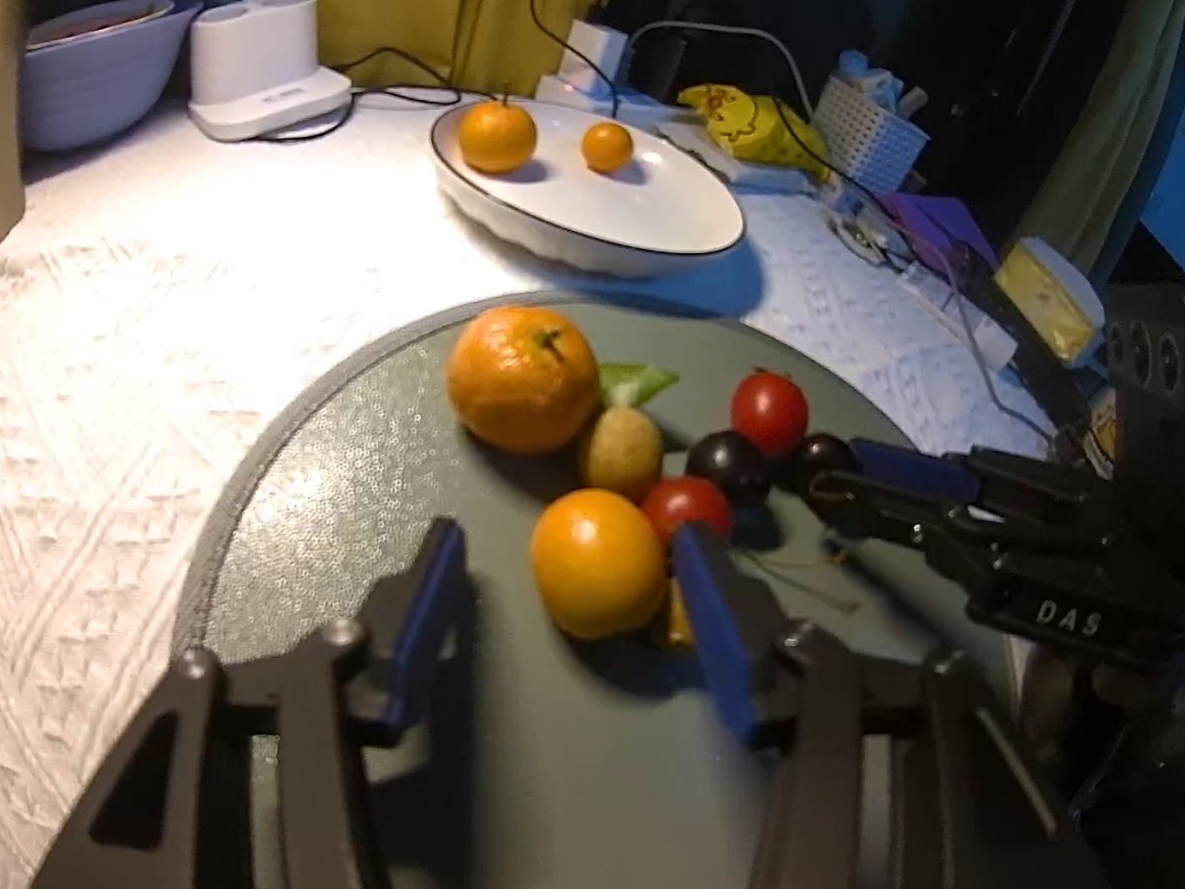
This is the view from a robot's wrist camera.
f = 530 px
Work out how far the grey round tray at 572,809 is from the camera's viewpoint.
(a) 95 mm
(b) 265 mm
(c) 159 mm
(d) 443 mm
(a)
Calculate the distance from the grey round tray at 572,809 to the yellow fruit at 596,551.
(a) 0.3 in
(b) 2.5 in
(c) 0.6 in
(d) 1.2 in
(b)
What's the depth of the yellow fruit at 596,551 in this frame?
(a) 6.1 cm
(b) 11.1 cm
(b)
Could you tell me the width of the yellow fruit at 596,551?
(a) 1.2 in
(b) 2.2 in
(a)
